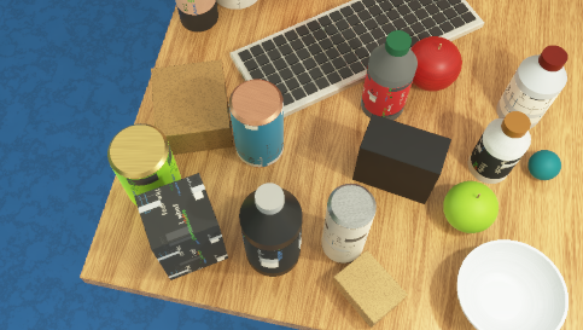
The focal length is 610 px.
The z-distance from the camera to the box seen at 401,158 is seventy-four centimetres.
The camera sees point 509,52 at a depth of ninety-two centimetres.
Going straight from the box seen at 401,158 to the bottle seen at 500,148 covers twelve centimetres.
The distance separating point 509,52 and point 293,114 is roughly thirty-three centimetres.
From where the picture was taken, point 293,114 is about eighty-seven centimetres away.
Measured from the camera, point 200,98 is eighty-two centimetres away.
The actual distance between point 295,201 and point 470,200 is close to twenty-three centimetres.
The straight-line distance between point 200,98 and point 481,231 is forty centimetres.
